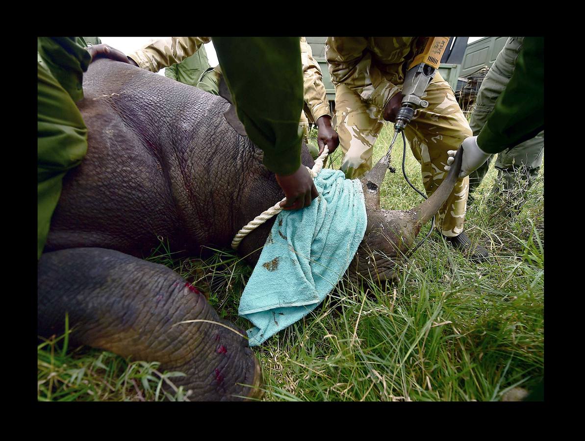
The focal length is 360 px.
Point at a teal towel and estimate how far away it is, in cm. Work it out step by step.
Position in the image: (292, 253)
Edge pixels: (248, 344), (355, 181)
Size in the image = √((355 - 248)² + (344 - 181)²) = 195 px
Physical size ≈ 64.0 cm
Depth = focal length · physical size / size in the image = 360 · 64.0 / 195 = 118.2 cm
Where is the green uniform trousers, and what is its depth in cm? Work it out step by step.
Position in the image: (54, 147)
Edge pixels: (38, 257), (49, 72)
Size in the image = √((49 - 38)² + (257 - 72)²) = 185 px
Physical size ≈ 47.1 cm
Depth = focal length · physical size / size in the image = 360 · 47.1 / 185 = 91.7 cm
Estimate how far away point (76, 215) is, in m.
0.990
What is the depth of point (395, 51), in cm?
164.6
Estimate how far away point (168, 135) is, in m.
1.150
